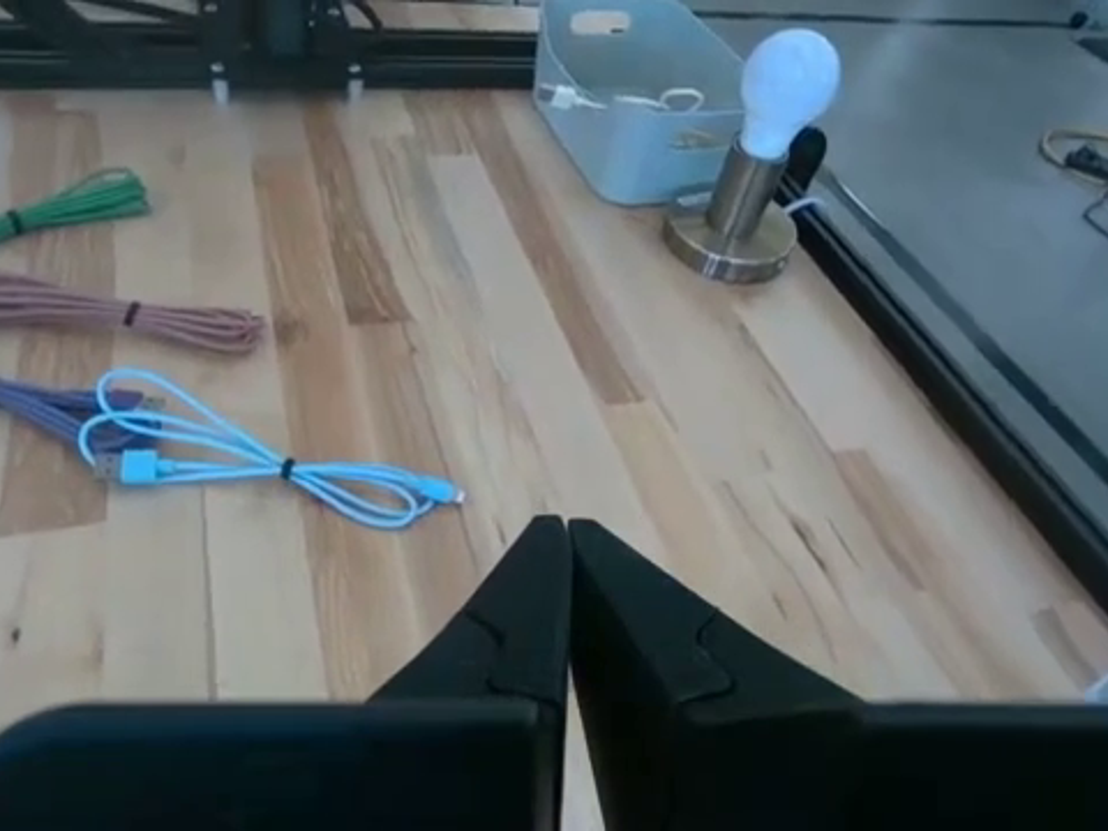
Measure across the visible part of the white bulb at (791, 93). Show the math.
Real span ≈ 5.5 cm
Edge pixels: (742, 93), (834, 93)
Span in the image = 834 - 742 = 92 px
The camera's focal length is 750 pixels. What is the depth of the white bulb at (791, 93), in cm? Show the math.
Depth = focal length · real span / span in the image = 750 · 5.5 / 92 = 44.8 cm
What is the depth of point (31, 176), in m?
0.501
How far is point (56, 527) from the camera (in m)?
0.341
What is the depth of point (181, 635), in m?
0.318
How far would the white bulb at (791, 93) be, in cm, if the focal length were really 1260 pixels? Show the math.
Depth = focal length · real span / span in the image = 1260 · 5.5 / 92 = 75.3 cm
